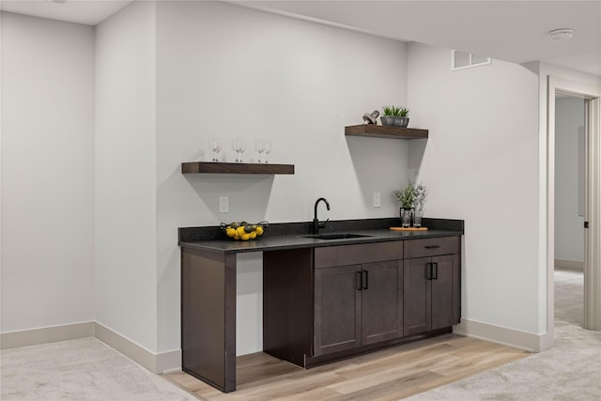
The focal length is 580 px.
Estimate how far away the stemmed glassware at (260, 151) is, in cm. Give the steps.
Edges: (259, 140), (259, 162)
Real size ~ 16.5 cm
Size in the image = 162 - 140 = 22 px
Depth = focal length * real size / size in the image = 580 * 16.5 / 22 = 435.0 cm
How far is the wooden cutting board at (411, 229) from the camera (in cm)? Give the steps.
Edges: (389, 228), (428, 228)
Real size ~ 33.5 cm
Size in the image = 428 - 389 = 39 px
Depth = focal length * real size / size in the image = 580 * 33.5 / 39 = 498.2 cm
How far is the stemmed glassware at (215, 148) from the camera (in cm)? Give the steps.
Edges: (215, 138), (215, 161)
Real size ~ 16.2 cm
Size in the image = 161 - 138 = 23 px
Depth = focal length * real size / size in the image = 580 * 16.2 / 23 = 408.5 cm
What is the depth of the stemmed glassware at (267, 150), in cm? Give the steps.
Edges: (267, 140), (267, 163)
Real size ~ 16.3 cm
Size in the image = 163 - 140 = 23 px
Depth = focal length * real size / size in the image = 580 * 16.3 / 23 = 411.0 cm
